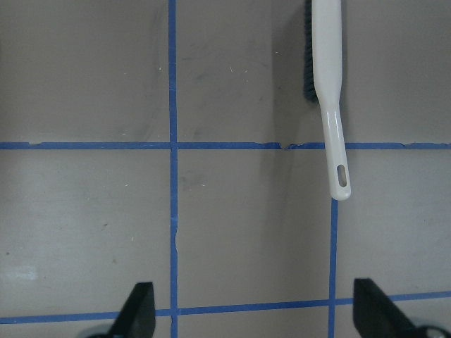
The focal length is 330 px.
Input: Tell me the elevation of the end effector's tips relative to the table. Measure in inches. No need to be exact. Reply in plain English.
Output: To bring its tips level with the table, the hand must descend 12 inches.
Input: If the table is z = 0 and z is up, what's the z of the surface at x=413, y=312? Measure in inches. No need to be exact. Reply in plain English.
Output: Relative to the table, the height of the surface at x=413, y=312 is 0 inches.
